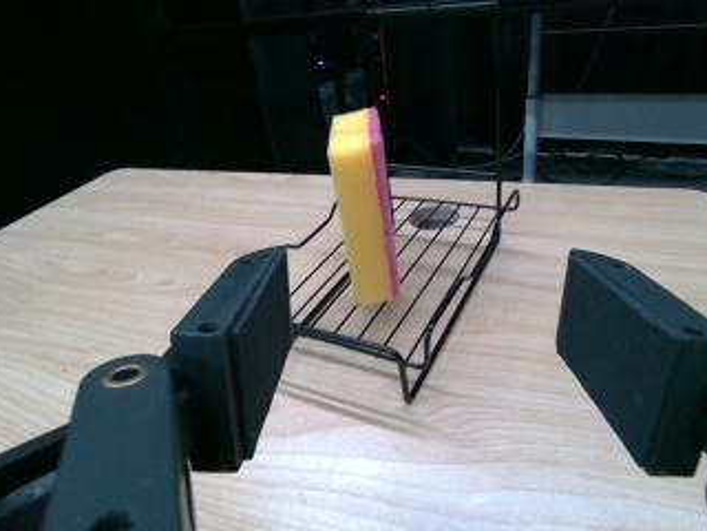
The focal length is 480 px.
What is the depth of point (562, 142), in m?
1.873
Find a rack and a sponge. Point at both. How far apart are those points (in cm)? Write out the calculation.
Rack: pixel (447, 231), depth: about 45.3 cm
Sponge: pixel (356, 138), depth: about 27.3 cm
Difference in the image plane: about 8.5 cm
Depth difference = 45.3 - 27.3 = 18.0 cm
Distance = sqrt(difference in the image plane^2 + depth difference^2) = sqrt(8.5^2 + 18.0^2) = 19.9 cm
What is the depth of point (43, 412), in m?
0.330
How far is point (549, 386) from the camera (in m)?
0.287
